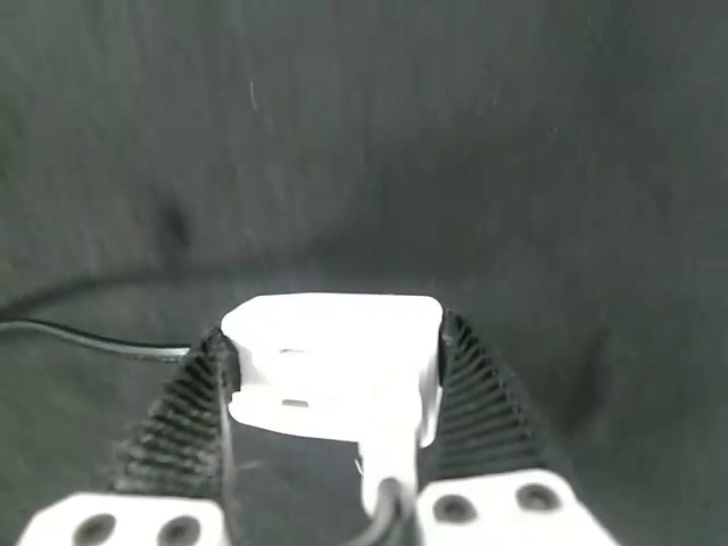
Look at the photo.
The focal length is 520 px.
Q1. Is it the surface at (713, 523) or the outlet socket at (329, 365) that's farther from the camera?
A1. Looks like the surface at (713, 523).

Q2. What's the distance to the surface at (233, 267) from the camera position?
A2. Depth: 17.0 cm.

Q3. What's the camera's distance to the surface at (433, 289)?
A3. 17.8 cm or so.

